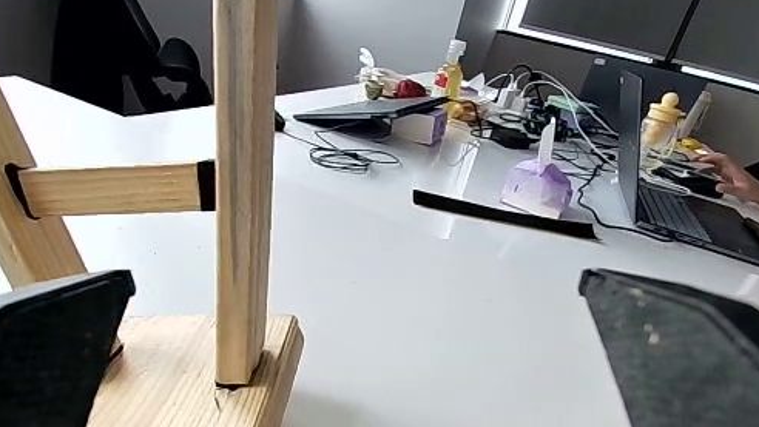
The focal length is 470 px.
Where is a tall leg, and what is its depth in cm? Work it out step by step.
Location: (246, 215)
Opposite edges: (219, 153), (273, 153)
Span in pixels = 273 - 219 = 54 px
Physical span ~ 1.7 cm
Distance = focal length * physical span / span in pixels = 470 * 1.7 / 54 = 14.8 cm
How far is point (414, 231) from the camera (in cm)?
58.3
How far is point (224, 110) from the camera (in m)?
0.156
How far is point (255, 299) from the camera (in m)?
0.180
